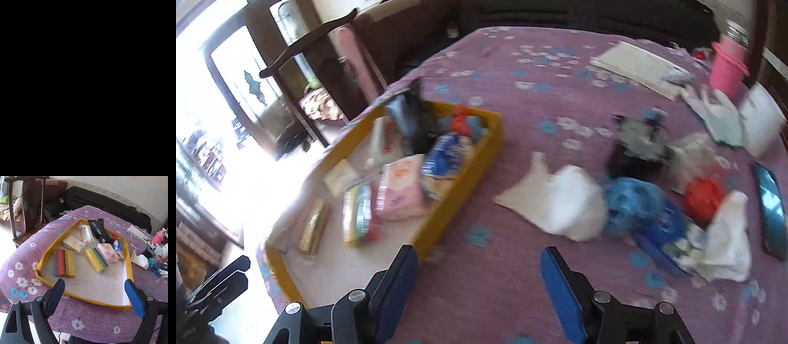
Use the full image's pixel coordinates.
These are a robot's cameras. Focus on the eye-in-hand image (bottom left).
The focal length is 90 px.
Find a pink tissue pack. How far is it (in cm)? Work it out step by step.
Location: (107, 252)
Opposite edges: (101, 243), (115, 262)
Apparent span = sqrt((115 - 101)^2 + (262 - 243)^2) = 24 px
Real span: about 8.2 cm
Depth = focal length * real span / apparent span = 90 * 8.2 / 24 = 30.7 cm
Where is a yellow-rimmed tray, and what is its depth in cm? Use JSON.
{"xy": [128, 259], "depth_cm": 29.8}
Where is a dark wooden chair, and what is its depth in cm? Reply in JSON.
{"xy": [27, 201], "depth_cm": 46.3}
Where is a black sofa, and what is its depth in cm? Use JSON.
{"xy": [110, 203], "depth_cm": 142.7}
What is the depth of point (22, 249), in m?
0.193
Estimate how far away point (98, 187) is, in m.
1.411
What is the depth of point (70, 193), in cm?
133.1
